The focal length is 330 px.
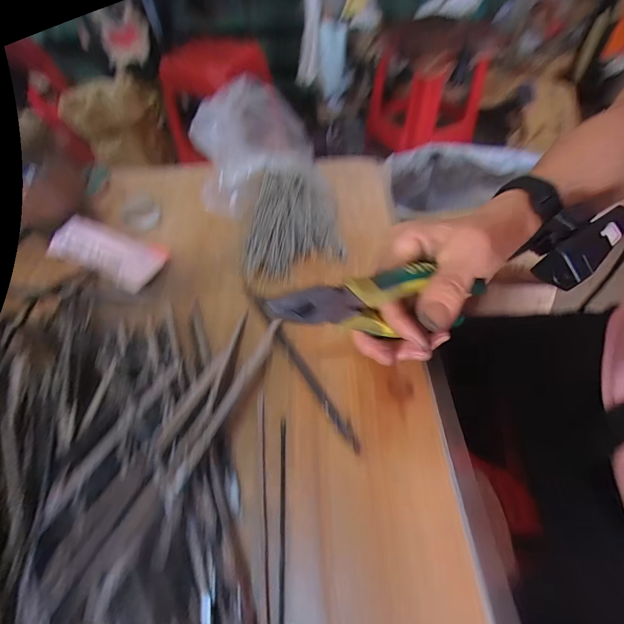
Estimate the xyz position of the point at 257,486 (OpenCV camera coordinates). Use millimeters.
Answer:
(-38, 120, 225)

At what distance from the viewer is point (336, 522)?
21.3cm

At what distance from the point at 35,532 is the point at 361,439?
0.615 ft

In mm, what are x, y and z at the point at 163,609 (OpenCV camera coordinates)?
(-72, 144, 158)

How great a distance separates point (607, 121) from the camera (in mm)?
286

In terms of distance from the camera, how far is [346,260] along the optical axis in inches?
13.34

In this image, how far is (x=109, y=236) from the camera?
0.336 metres

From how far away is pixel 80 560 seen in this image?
0.157 m

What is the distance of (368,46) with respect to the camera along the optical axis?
1.548 m

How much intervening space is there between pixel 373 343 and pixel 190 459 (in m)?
0.132

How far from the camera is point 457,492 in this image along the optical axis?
0.213m

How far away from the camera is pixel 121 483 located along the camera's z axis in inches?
7.53

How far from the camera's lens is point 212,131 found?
0.374 metres

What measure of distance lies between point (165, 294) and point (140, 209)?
153 mm

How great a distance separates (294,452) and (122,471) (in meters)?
0.109

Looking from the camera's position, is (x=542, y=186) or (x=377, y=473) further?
(x=542, y=186)

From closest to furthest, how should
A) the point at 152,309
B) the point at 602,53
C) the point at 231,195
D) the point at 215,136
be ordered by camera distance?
the point at 152,309 < the point at 231,195 < the point at 215,136 < the point at 602,53

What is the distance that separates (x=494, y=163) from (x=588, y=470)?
515 mm

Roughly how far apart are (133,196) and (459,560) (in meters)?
0.491

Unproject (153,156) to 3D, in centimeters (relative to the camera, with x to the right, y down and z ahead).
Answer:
(-65.5, -64.1, 134.4)

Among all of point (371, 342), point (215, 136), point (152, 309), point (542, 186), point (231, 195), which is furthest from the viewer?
point (215, 136)

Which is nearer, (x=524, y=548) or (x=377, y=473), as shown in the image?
(x=377, y=473)

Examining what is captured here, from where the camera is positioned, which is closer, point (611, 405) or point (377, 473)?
point (377, 473)
